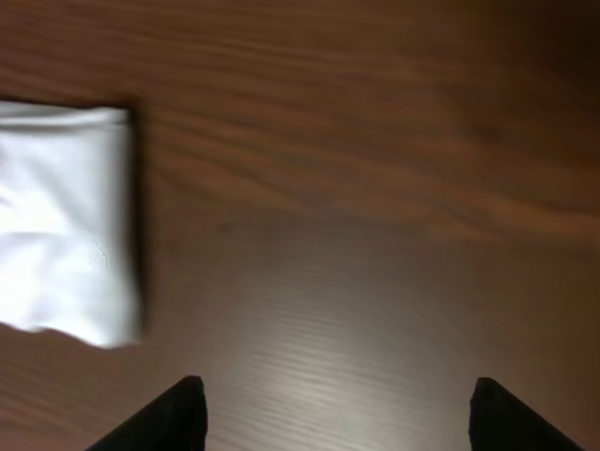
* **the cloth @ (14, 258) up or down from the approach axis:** down
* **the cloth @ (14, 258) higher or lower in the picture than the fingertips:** higher
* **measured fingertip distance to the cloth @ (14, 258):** 29.8 centimeters
